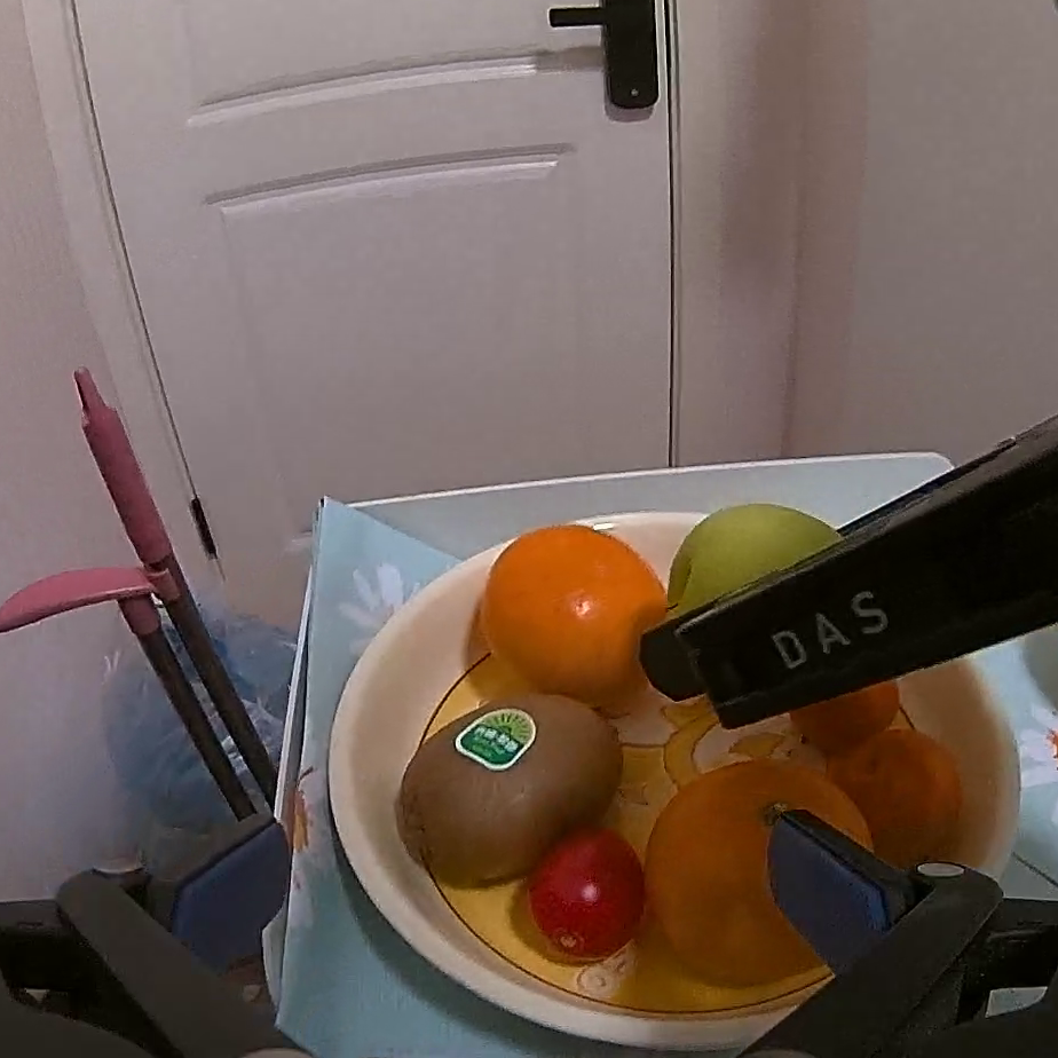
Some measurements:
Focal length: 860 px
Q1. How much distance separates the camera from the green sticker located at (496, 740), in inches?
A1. 8.8 in

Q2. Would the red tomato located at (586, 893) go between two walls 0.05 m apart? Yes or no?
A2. yes

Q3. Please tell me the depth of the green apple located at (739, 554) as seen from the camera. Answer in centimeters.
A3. 19.9 cm

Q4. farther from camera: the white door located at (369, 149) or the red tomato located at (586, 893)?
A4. the white door

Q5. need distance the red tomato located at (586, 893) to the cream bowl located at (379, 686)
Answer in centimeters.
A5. 9.7 cm

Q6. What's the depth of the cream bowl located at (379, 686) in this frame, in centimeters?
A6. 26.1 cm

